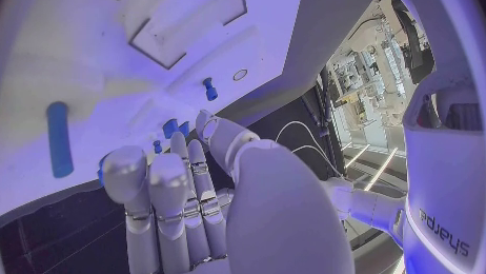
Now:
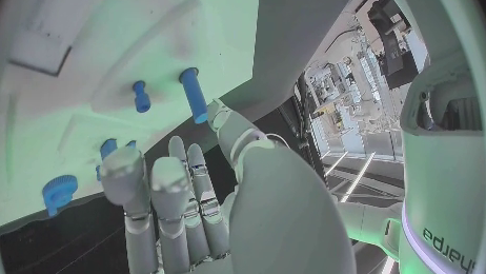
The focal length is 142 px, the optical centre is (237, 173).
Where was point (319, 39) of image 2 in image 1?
[338, 42]
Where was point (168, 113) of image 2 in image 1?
[217, 100]
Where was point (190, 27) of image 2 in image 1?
[247, 45]
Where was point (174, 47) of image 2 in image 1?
[234, 57]
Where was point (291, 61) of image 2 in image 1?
[314, 60]
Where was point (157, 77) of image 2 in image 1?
[219, 76]
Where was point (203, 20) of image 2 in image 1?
[255, 40]
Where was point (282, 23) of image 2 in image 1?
[307, 36]
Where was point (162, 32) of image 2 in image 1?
[230, 48]
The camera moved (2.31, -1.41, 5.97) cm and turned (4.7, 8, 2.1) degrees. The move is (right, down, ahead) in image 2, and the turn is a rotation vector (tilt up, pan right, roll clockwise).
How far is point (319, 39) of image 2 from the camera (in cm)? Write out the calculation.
Same point in image 1: (338, 42)
Lens distortion: too large to triangulate
Estimated depth ≈ 18.6 cm
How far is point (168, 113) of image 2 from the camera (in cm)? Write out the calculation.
Same point in image 1: (217, 100)
Lens distortion: too large to triangulate
Estimated depth ≈ 17.4 cm
